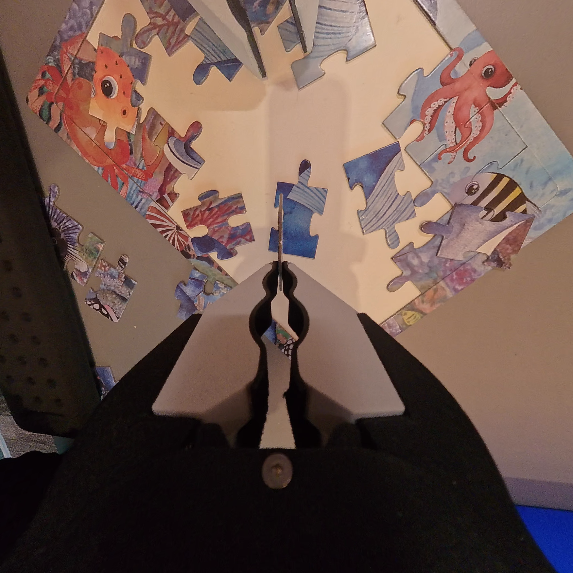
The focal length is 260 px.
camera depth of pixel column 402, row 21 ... 0.15 metres
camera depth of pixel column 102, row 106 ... 0.18 metres
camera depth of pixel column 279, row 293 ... 0.20 metres
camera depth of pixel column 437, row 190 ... 0.17 metres
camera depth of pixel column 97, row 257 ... 0.21 metres
